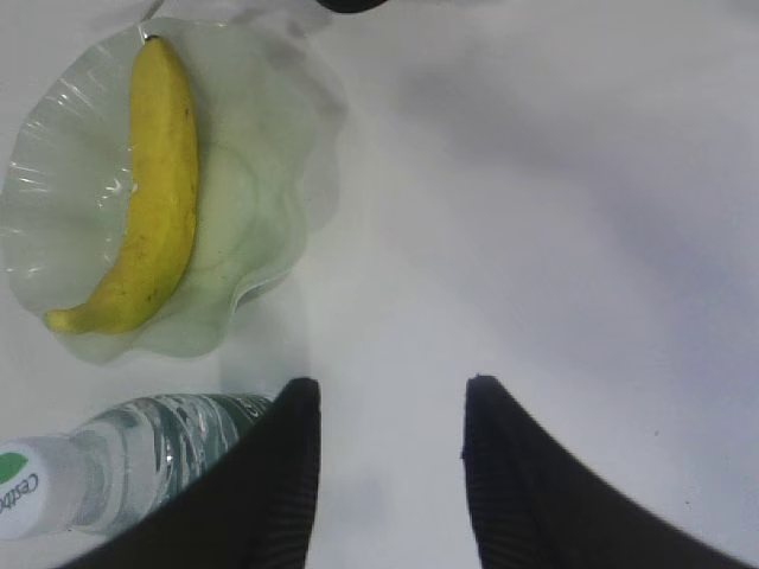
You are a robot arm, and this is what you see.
In the left-right direction, the yellow banana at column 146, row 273 is displaced from the claw by 14.2 centimeters left.
In the left-right direction, the pale green plate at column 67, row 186 is displaced from the claw by 21.4 centimeters left.
In the left-right direction, the bottle is displaced from the claw by 10.1 centimeters left.
In the gripper's own frame, the bottle's up/down displacement from the approach line is 7.1 centimeters down.
